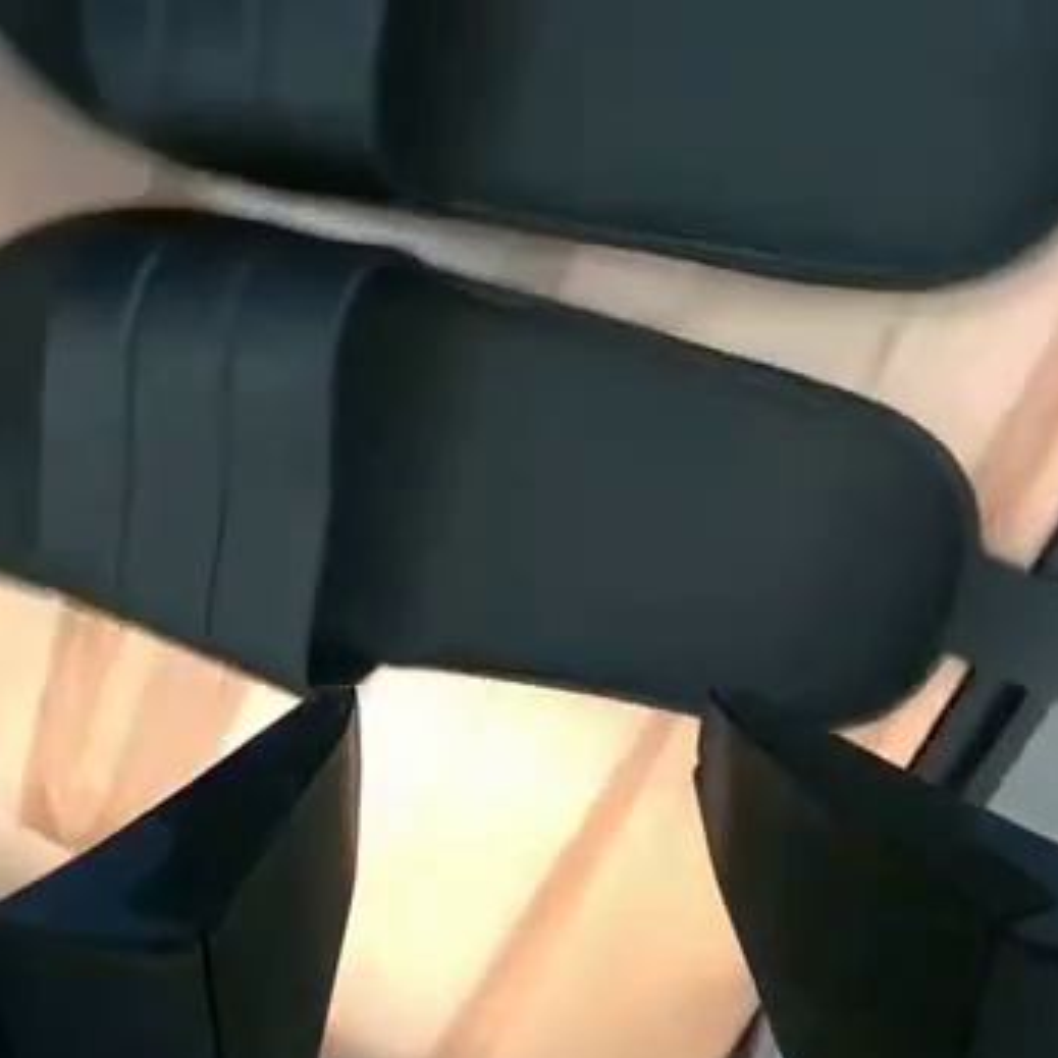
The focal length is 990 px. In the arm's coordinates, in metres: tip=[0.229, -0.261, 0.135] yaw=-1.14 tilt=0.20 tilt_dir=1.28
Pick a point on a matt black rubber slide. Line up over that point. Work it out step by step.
Matt black rubber slide: pixel (438, 506)
Going straight down, the gripper lands at: (570, 536)
Gap right in the picture ≈ -0.030 m
Gap up in the picture ≈ 0.006 m
Picture right, in the arm's axes = (cos(yaw), sin(yaw)) = (cos(-1.14), sin(-1.14)) = (0.418, -0.909)
Picture up, in the arm's axes = (-sin(yaw), cos(yaw)) = (0.909, 0.418)
Move = gap right · picture right + gap up · picture up = -0.030 · (0.418, -0.909) + 0.006 · (0.909, 0.418) = (-0.007, 0.030) m
Goal = tip + move = (0.229, -0.261) + (-0.007, 0.030) = (0.222, -0.231) m
Length of the move = √((-0.007)² + 0.030²) = 0.031 m
Lined up before the move (within 0.02 m)? 0.031 ≥ 0.02, so no
